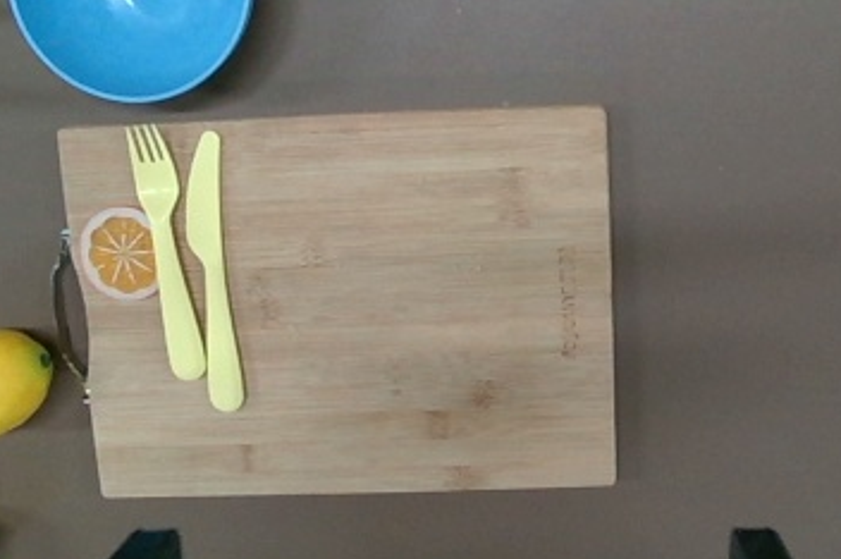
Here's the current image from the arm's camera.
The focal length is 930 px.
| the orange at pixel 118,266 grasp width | 4.6 cm |
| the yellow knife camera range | 55.3 cm |
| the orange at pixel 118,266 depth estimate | 55.9 cm |
